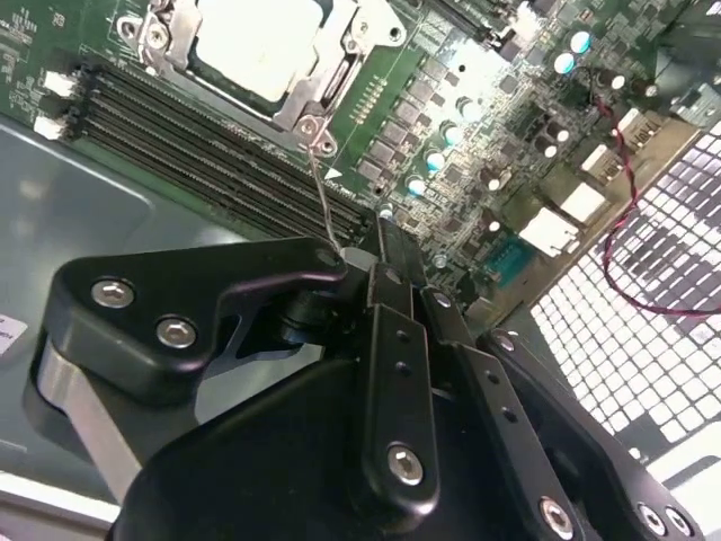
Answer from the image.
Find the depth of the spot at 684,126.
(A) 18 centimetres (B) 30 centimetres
A
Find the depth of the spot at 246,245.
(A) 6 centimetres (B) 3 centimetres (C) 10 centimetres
C
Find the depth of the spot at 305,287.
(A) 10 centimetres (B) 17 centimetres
A
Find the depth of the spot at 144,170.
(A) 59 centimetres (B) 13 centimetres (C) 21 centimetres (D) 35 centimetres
C
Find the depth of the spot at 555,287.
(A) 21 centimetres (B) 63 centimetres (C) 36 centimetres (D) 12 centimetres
A
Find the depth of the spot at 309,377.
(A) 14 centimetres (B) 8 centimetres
B
